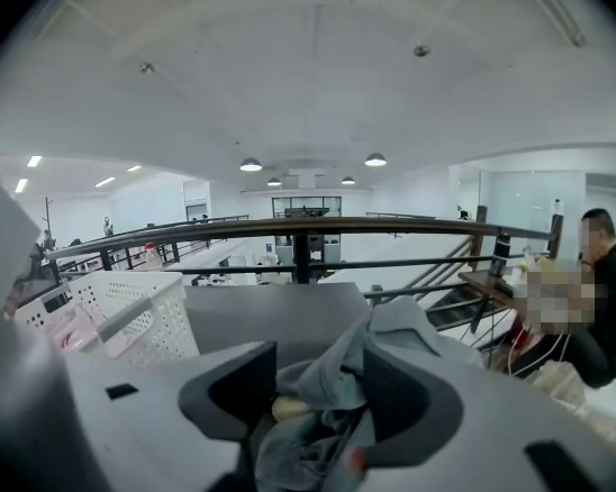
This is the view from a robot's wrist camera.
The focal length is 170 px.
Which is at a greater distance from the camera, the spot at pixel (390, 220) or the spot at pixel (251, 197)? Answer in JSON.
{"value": "spot at pixel (251, 197)"}
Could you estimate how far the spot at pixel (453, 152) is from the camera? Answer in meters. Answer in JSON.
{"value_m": 2.6}
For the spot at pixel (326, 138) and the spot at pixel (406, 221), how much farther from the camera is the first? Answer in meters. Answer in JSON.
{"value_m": 3.7}
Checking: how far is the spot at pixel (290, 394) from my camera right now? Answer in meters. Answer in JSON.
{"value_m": 0.2}
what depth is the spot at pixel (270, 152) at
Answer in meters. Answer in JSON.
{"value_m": 5.0}
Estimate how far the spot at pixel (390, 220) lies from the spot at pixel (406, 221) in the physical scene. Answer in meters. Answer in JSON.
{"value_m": 0.1}
